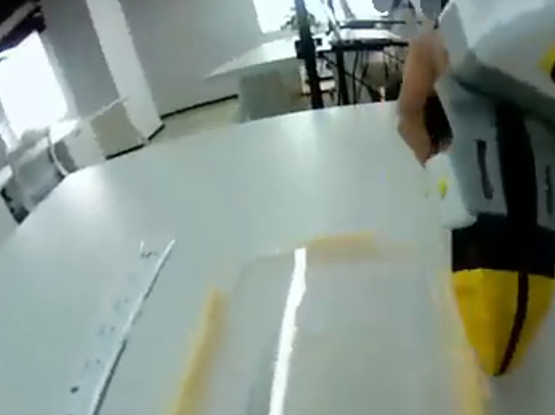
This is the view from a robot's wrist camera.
Prompt: How far off is the spot at column 549, row 303 from whoever took this picture? Reply in plain English.
Response: The distance from the camera to the spot at column 549, row 303 is 0.112 metres.

Prompt: How far into the scene is the spot at column 445, row 370, counting from the camera? Reply in plain English.
Response: The depth of the spot at column 445, row 370 is 0.194 metres.

Prompt: How far away from the viewer does the spot at column 16, row 319 sit? Reply in plain English.
Response: The distance from the camera to the spot at column 16, row 319 is 0.373 metres.

